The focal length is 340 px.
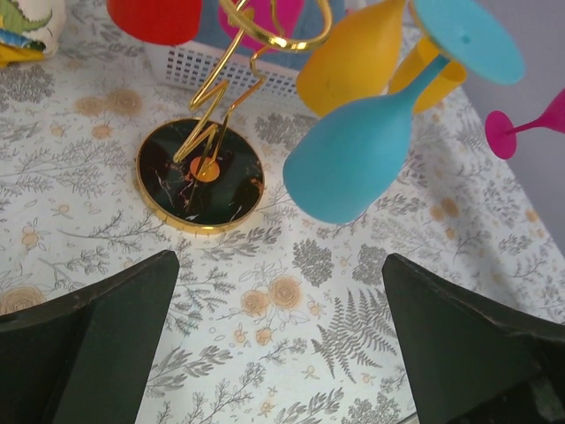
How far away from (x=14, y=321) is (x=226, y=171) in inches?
14.17

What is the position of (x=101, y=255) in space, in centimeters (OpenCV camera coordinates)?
(-18.8, 4.0, 34.8)

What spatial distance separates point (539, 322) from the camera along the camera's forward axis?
0.08 metres

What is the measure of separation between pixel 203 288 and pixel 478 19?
33.0cm

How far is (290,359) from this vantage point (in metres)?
0.38

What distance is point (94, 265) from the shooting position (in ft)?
1.12

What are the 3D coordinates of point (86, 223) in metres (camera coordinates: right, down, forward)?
(-0.208, 0.007, 0.356)

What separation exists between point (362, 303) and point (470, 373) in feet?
1.23

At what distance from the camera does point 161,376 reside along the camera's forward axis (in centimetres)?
32.5

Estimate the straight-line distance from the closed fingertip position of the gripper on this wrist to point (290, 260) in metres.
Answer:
0.28

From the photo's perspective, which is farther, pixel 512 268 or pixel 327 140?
pixel 512 268

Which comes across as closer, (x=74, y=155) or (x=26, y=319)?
(x=26, y=319)

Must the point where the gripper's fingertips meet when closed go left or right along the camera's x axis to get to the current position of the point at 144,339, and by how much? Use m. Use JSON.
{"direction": "left", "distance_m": 0.044}

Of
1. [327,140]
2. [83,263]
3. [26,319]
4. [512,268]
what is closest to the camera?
[26,319]

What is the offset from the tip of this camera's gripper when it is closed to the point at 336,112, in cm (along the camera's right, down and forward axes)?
(4.2, -9.5, 10.4)

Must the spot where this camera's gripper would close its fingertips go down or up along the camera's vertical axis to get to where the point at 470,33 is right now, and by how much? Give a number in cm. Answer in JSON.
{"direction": "up", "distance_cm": 12.0}

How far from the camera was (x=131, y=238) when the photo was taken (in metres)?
0.37

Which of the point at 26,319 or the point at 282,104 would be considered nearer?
the point at 26,319

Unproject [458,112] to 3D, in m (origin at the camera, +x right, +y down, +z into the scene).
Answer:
(0.379, -0.227, 0.741)

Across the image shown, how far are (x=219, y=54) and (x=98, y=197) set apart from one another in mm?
212

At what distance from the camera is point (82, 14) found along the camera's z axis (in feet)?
1.53

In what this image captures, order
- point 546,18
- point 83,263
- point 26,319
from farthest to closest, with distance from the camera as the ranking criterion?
point 546,18
point 83,263
point 26,319

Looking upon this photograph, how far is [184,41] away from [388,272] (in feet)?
0.94

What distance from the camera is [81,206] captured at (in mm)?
362

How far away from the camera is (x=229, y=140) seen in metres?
0.45

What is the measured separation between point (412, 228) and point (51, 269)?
47.6 centimetres

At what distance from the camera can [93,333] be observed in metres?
0.09
